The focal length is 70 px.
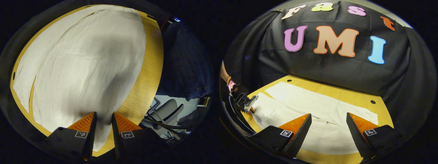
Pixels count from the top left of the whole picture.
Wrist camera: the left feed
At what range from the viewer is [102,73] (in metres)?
0.14

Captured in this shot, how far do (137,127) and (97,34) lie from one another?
22.1 cm

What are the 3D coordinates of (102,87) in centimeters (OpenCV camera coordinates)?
(-1.2, 1.3, 13.6)

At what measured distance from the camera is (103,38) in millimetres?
139

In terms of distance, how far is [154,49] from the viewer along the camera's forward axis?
0.14 m

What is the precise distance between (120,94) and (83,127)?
93 mm

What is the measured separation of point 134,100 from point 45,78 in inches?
8.64

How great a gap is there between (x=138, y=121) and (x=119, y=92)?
0.09 m

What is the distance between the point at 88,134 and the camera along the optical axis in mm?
62

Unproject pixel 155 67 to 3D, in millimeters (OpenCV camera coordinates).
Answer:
(106, -38, 139)

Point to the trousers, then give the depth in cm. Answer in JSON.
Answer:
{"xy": [82, 68], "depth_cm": 13.6}

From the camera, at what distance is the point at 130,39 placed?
0.14m

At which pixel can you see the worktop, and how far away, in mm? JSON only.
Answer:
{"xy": [148, 75], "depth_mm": 139}

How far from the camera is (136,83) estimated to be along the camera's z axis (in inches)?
5.50

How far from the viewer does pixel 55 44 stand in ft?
0.44

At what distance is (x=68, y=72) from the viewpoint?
13.6 cm
